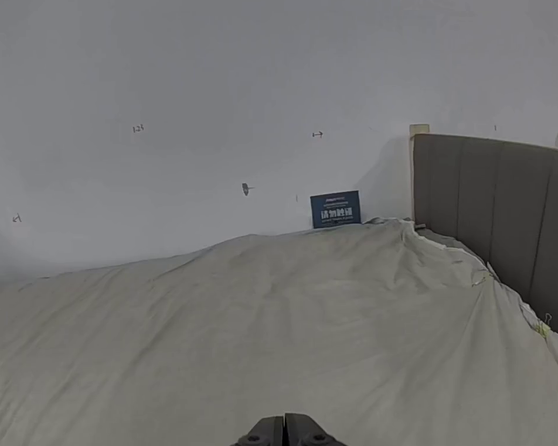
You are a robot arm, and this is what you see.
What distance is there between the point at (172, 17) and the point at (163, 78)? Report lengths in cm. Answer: 22.5
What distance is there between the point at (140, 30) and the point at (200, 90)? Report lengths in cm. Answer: 32.3
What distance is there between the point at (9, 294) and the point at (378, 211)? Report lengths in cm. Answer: 145.8
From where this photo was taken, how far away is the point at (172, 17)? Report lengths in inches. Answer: 39.0
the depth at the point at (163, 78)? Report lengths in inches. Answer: 41.2
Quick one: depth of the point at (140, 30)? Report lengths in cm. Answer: 99.2
